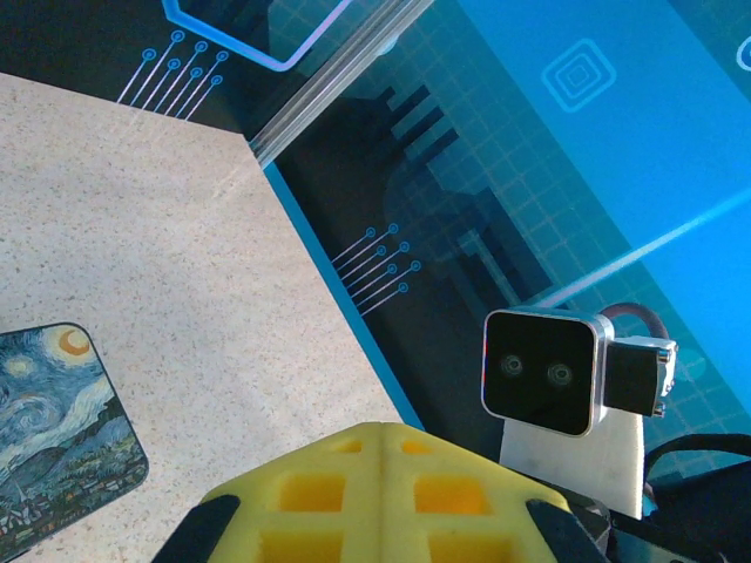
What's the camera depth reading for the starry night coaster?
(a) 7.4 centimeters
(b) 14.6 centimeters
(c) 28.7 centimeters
(c) 28.7 centimeters
